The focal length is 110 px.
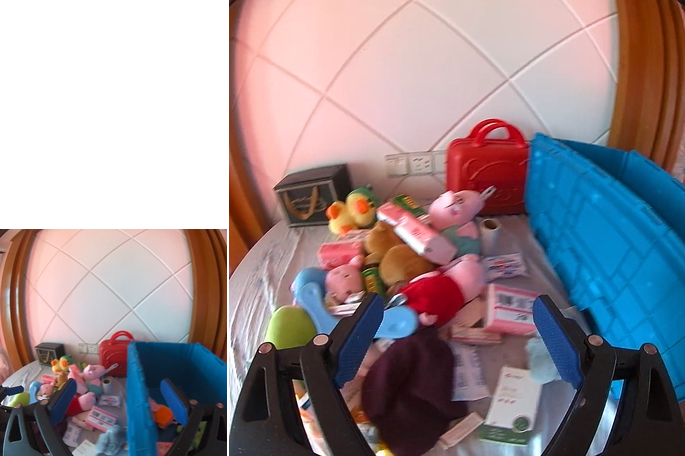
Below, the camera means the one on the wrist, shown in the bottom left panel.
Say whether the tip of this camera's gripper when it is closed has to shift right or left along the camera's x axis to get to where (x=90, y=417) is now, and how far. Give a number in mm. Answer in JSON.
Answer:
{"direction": "left", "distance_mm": 106}

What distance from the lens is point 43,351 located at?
76.0cm

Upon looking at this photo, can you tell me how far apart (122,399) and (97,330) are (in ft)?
1.637

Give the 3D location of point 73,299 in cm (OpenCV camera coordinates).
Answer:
(-30.1, -32.1, 72.1)

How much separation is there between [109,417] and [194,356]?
537 millimetres

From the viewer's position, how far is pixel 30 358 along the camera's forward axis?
902mm

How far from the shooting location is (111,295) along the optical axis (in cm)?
68.7

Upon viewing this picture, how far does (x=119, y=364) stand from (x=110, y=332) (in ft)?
0.813

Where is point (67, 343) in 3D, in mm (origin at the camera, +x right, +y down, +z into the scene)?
(-388, 6, 848)

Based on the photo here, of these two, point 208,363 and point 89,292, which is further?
point 89,292

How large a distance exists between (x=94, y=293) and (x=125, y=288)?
0.218 m

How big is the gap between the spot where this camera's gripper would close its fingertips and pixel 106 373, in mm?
585

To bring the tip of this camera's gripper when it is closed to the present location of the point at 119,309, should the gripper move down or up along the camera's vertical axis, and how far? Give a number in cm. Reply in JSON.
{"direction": "up", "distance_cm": 27.0}

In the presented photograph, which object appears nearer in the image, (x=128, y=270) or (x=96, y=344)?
(x=128, y=270)

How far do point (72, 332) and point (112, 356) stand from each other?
15.47 inches

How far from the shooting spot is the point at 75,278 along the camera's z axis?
665mm

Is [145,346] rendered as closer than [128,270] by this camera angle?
Yes

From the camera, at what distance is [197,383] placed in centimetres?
40.1

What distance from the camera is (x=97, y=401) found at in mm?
488

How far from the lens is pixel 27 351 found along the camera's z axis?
2.792 feet

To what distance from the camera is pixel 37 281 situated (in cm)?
68.4

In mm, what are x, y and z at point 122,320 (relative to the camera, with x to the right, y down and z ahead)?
(59, -153, 736)

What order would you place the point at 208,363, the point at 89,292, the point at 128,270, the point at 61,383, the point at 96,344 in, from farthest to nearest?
1. the point at 96,344
2. the point at 89,292
3. the point at 128,270
4. the point at 61,383
5. the point at 208,363

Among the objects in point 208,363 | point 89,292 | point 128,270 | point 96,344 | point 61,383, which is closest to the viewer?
point 208,363

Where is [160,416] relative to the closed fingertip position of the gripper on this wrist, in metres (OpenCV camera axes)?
(0.171, 0.246, 0.190)

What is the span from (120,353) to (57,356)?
0.499 meters

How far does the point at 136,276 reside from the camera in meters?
0.619
